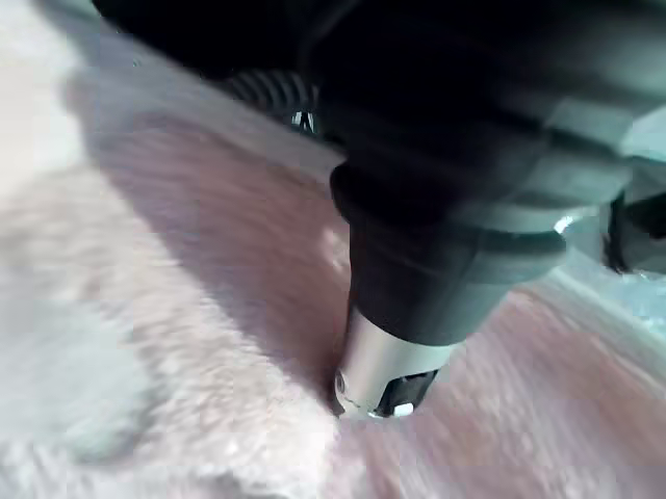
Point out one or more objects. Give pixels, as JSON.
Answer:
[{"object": "cloth", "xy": [157, 344]}]

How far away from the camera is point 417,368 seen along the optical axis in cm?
7.3

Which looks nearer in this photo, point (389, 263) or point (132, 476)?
point (389, 263)

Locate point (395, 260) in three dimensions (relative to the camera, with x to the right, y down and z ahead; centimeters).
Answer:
(1.2, 0.0, 6.7)

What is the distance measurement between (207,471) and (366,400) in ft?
0.16

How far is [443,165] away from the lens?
55 mm

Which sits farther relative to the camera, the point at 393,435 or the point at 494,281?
the point at 393,435

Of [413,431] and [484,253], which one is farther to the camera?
[413,431]

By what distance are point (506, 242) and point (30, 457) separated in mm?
139

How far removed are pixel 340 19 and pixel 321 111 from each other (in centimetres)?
1.8

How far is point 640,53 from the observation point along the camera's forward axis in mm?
41

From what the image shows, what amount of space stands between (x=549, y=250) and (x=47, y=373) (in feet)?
0.47

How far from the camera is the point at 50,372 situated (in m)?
0.10

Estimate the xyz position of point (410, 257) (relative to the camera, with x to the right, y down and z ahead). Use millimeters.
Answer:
(15, 0, 65)

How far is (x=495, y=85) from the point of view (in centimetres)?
4.8

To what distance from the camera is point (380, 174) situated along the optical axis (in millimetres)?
65

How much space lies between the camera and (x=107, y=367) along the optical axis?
9.9cm

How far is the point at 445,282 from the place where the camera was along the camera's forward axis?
66mm
